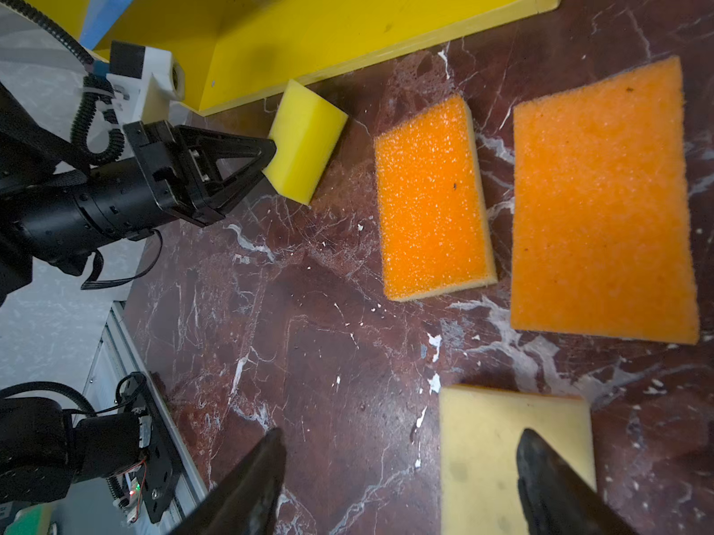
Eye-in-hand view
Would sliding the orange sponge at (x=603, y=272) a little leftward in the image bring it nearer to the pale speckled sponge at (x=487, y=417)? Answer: yes
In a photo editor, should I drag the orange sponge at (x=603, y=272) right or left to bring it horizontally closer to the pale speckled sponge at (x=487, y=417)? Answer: left
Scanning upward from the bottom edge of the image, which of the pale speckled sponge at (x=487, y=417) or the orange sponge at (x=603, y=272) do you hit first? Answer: the pale speckled sponge
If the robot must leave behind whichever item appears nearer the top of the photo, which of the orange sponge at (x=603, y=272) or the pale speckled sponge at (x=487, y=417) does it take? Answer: the pale speckled sponge
